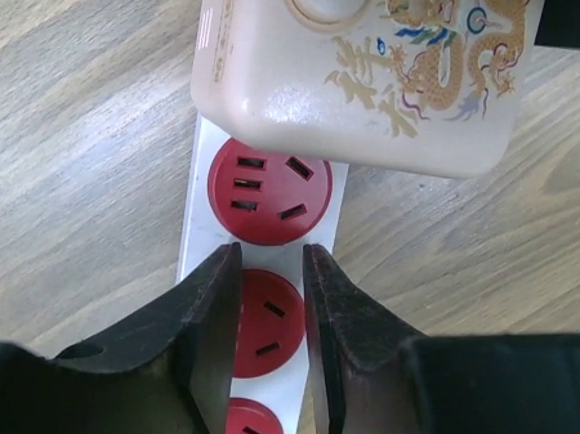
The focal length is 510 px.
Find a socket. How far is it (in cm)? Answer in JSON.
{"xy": [268, 197], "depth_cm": 14.9}
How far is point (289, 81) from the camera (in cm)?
8.1
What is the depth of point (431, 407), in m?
0.033
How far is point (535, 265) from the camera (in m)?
0.196
